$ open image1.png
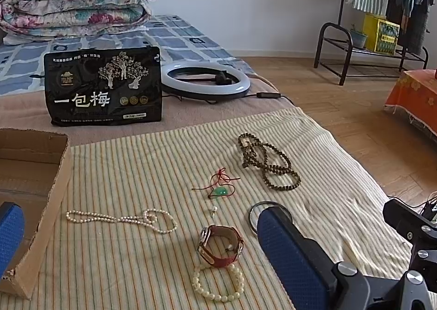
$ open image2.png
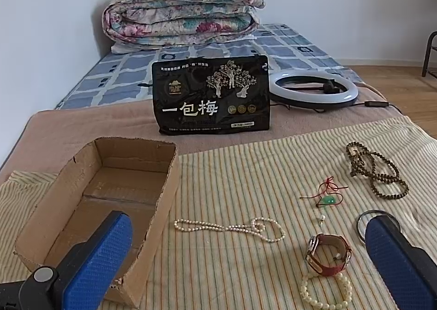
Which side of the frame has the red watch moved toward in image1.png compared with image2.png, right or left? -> left
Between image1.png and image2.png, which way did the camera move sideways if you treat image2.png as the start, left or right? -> right
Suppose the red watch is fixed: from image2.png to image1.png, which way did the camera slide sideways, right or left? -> right
